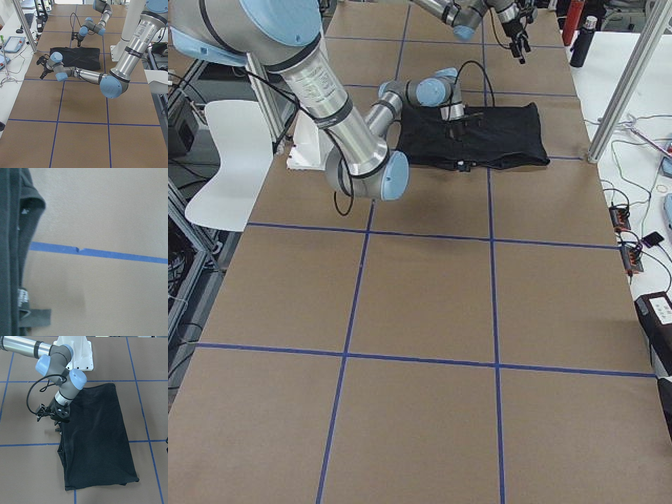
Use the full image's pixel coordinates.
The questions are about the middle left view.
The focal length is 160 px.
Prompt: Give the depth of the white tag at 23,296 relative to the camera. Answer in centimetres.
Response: 16.0

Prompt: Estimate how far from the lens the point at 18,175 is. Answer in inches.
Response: 6.8

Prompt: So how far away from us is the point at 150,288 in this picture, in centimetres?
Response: 26.5

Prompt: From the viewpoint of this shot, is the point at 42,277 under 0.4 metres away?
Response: yes

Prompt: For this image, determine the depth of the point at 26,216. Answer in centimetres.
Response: 17.3

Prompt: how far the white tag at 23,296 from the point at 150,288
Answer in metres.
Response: 0.199

